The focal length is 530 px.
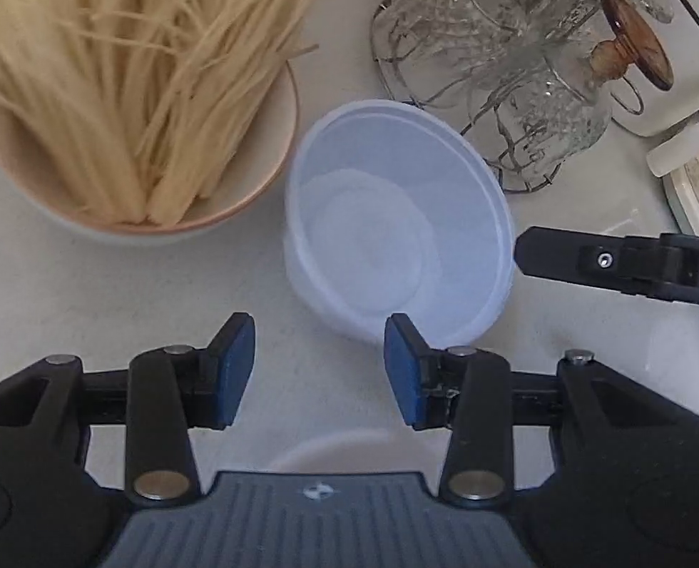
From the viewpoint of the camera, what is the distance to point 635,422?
0.263 feet

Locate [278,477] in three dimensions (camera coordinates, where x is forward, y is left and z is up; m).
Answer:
(0.066, 0.009, -0.025)

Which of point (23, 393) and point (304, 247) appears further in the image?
point (304, 247)

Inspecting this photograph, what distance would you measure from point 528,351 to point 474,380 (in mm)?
220

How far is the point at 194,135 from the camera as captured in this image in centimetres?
17.5

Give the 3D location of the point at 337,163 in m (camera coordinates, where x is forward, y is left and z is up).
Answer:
(0.262, 0.006, 0.060)

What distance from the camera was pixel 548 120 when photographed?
0.814 feet

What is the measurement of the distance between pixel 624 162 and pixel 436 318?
0.938 feet

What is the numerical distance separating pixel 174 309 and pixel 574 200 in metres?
0.286

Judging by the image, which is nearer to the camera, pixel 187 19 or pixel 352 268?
pixel 187 19

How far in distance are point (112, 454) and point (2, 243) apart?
95 millimetres

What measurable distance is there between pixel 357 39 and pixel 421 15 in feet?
0.243

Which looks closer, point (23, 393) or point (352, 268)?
point (23, 393)

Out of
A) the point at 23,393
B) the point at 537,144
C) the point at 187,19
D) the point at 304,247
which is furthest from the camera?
the point at 537,144

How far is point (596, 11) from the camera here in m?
0.212

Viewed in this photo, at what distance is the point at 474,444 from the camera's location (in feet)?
0.243

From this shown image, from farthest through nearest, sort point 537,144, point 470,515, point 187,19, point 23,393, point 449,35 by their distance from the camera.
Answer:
1. point 537,144
2. point 449,35
3. point 187,19
4. point 23,393
5. point 470,515

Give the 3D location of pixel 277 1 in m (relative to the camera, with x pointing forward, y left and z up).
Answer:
(0.166, 0.025, 0.098)

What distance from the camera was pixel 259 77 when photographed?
17.5 centimetres

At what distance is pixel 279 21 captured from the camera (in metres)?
0.172

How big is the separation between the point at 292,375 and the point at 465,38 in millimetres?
176

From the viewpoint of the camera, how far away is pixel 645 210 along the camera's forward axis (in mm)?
409

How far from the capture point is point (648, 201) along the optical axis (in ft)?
1.364
